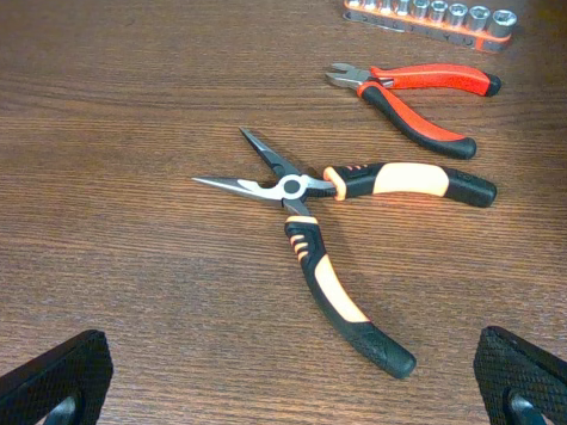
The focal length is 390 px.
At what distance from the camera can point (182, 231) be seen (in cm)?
22.3

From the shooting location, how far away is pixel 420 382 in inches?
6.78

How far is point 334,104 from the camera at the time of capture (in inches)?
10.18

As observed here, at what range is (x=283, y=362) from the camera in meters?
0.18

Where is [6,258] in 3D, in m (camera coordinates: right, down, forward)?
(-0.159, 0.026, 0.226)

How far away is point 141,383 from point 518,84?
0.942 ft

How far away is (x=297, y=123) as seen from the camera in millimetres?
254

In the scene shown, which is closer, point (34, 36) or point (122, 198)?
point (122, 198)

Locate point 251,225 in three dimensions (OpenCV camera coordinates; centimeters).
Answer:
(-1.8, 0.7, 22.0)

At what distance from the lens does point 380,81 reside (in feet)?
0.82

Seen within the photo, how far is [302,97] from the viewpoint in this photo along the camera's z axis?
265mm

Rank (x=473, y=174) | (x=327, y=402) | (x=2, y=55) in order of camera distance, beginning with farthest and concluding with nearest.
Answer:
(x=2, y=55) → (x=473, y=174) → (x=327, y=402)

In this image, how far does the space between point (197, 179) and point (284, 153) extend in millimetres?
56

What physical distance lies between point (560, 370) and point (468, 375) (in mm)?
118

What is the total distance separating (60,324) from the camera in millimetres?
203

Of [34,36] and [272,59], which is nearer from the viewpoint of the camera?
[272,59]

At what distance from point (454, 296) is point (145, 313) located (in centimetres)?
15.7

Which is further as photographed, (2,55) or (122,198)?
(2,55)

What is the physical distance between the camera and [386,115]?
9.52 inches

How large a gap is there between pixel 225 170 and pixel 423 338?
0.480 feet

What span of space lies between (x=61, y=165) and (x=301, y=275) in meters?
0.17

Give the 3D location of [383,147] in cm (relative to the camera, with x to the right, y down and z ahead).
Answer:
(6.2, -4.0, 23.7)

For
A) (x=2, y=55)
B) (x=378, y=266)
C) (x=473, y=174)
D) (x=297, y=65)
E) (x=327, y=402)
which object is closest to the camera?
(x=327, y=402)
